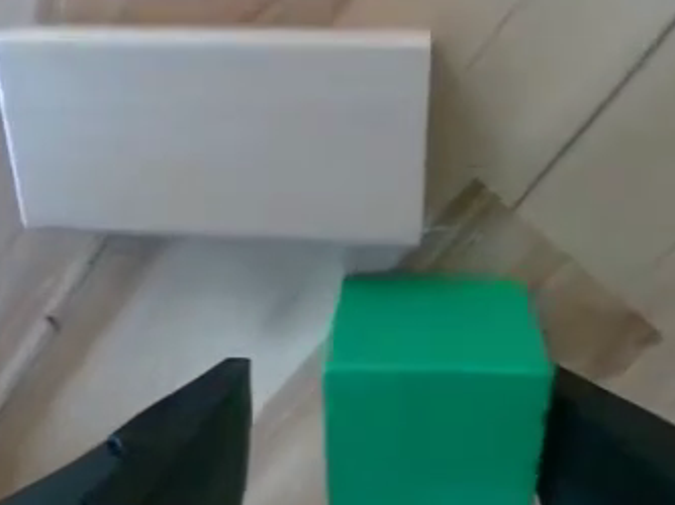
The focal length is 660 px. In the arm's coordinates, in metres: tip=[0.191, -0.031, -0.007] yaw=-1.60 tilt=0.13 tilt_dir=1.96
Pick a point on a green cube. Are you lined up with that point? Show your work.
Green cube: pixel (439, 370)
Where the gripper would land: (397, 392)
Offset right in the picture ≈ 0.006 m
Offset up in the picture ≈ 0.015 m
Picture right, in the arm's axes = (cos(yaw), sin(yaw)) = (cos(-1.60), sin(-1.60)) = (-0.029, -1.000)
Picture up, in the arm's axes = (-sin(yaw), cos(yaw)) = (1.000, -0.029)
Move = offset right * picture right + offset up * picture up = 0.006 * (-0.029, -1.000) + 0.015 * (1.000, -0.029) = (0.015, -0.006) m
Goal = tip + move = (0.191, -0.031) + (0.015, -0.006) = (0.206, -0.037) m
Distance to move = sqrt(0.015^2 + (-0.006)^2) = 0.016 m
Lined up (within 0.02 m)? 0.016 < 0.02, so yes
